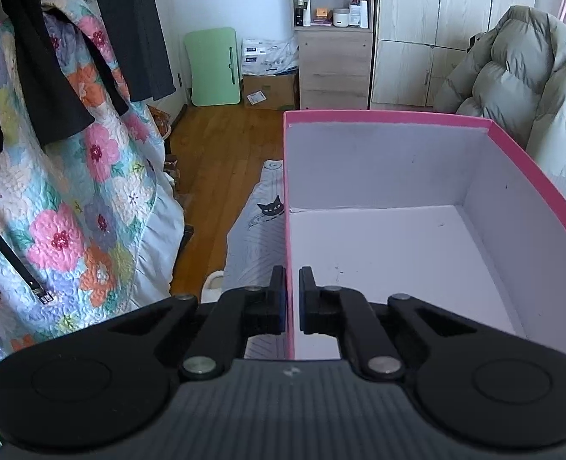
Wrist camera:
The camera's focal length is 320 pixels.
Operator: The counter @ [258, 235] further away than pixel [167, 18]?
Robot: No
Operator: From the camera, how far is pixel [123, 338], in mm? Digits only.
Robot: 66
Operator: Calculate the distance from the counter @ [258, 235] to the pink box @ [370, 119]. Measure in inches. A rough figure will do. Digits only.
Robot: 6
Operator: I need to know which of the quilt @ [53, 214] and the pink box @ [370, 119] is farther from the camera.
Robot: quilt
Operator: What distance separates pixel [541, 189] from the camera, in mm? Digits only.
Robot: 184
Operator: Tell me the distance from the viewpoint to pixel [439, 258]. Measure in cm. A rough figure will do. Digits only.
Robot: 27
